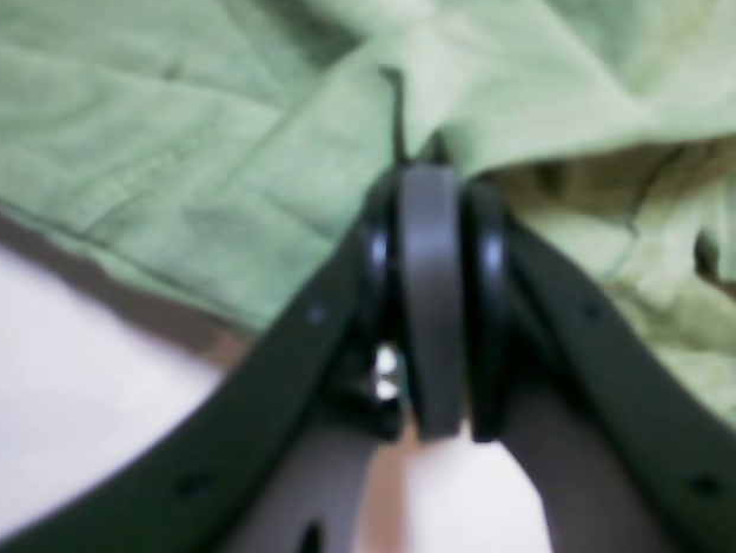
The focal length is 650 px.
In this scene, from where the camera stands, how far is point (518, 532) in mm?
189

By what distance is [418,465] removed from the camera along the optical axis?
0.581ft

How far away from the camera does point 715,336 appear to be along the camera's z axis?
0.477 ft

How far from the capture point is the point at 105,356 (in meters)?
0.158

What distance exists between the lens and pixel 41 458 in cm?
16.4
